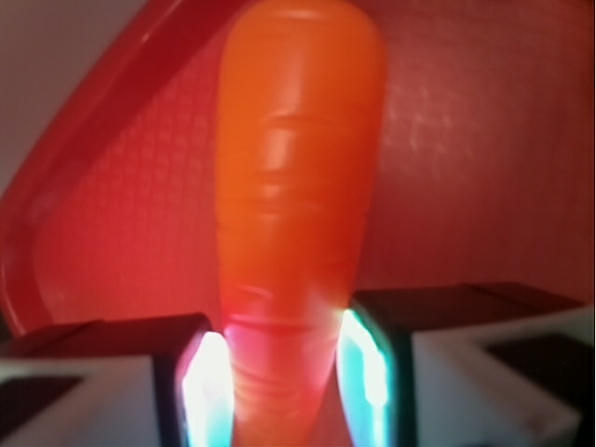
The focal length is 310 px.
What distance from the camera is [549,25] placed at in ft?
0.26

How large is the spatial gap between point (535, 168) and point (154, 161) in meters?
0.13

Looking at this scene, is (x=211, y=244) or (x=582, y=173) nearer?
(x=582, y=173)

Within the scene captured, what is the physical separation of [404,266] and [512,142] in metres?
0.05

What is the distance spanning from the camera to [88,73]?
105 mm

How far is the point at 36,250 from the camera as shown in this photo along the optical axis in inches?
6.07

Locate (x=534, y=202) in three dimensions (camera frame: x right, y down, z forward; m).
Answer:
(0.077, -0.008, 0.089)

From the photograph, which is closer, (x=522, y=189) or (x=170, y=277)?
(x=522, y=189)

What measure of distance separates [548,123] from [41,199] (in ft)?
0.67

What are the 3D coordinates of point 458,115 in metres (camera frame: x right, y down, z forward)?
(0.054, -0.034, 0.091)

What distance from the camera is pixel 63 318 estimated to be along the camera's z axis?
157 mm

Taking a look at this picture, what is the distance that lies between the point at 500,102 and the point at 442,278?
58 millimetres

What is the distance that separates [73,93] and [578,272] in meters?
0.18

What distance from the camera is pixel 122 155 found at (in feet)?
0.41

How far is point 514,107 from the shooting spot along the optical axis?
0.283 ft

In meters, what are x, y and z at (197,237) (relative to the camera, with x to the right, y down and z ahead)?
(-0.035, 0.004, 0.124)

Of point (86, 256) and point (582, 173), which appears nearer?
point (582, 173)

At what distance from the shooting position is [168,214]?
12.7 centimetres

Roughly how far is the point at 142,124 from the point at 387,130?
0.306 ft

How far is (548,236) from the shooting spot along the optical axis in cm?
8.9

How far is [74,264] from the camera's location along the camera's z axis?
148mm
